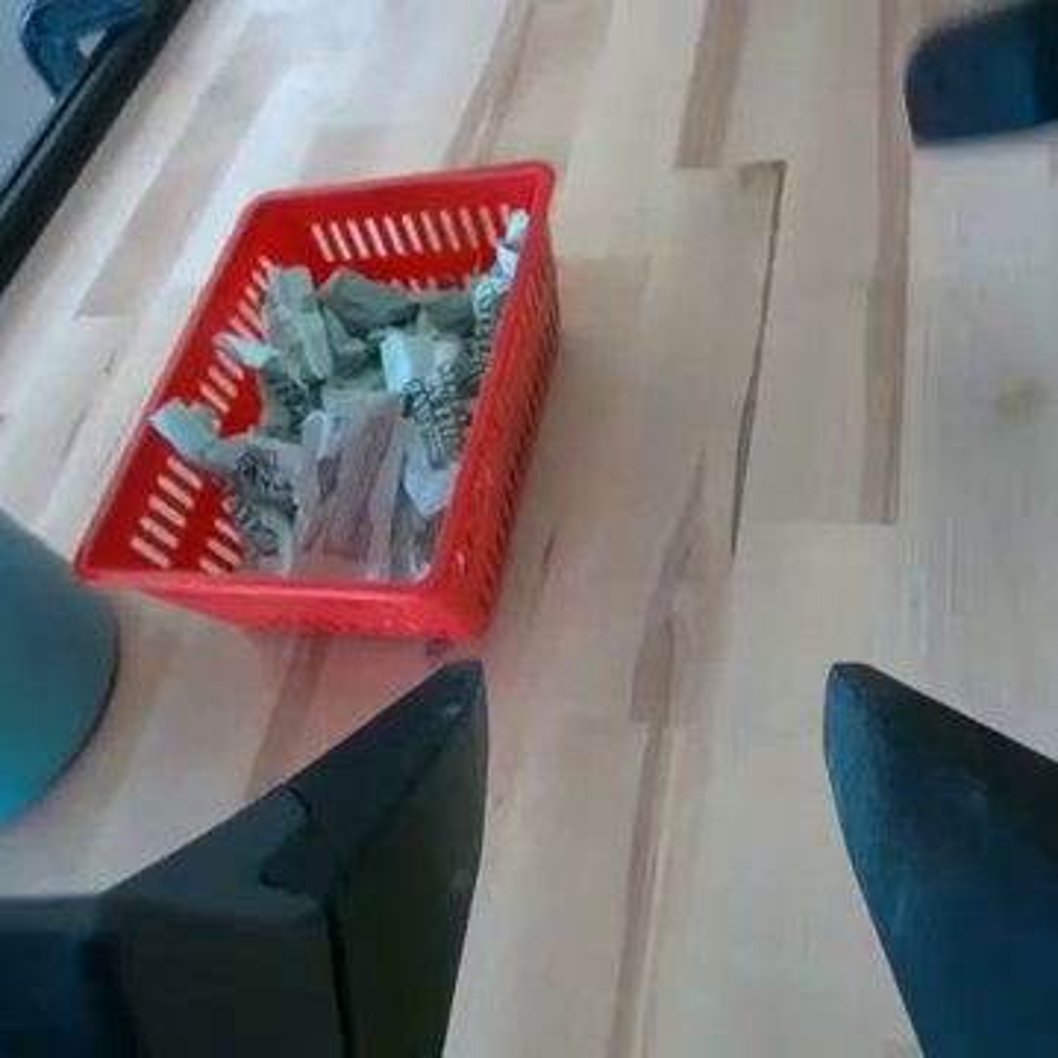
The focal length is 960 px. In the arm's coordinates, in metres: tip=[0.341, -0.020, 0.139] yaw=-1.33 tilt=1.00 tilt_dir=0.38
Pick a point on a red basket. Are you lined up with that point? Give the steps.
Red basket: pixel (404, 230)
Spot straight below the gripper: (747, 965)
Offset right in the image ≈ -0.086 m
Offset up in the image ≈ 0.224 m
Image right, in the arm's axes = (cos(yaw), sin(yaw)) = (cos(-1.33), sin(-1.33)) = (0.238, -0.971)
Image up, in the arm's axes = (-sin(yaw), cos(yaw)) = (0.971, 0.238)
Move = offset right × image right + offset up × image up = -0.086 × (0.238, -0.971) + 0.224 × (0.971, 0.238) = (0.197, 0.137) m
New position = tip + move = (0.341, -0.020) + (0.197, 0.137) = (0.538, 0.117) m
Length of the move = √(0.197² + 0.137²) = 0.240 m
Lined up (within 0.02 m)? 0.240 ≥ 0.02, so no
